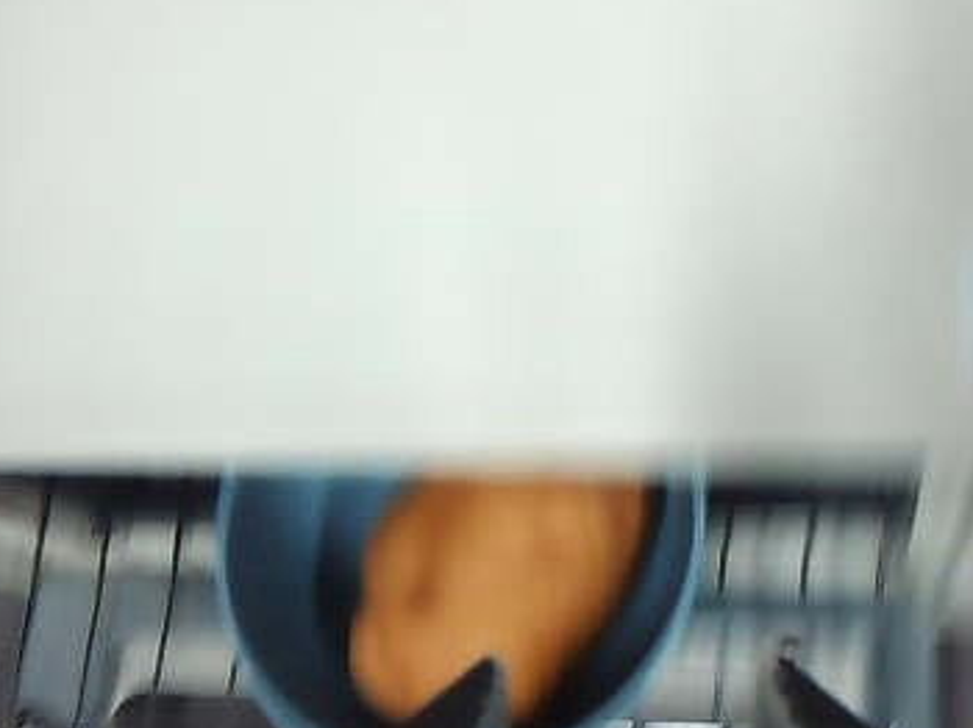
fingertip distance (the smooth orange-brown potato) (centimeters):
15.4
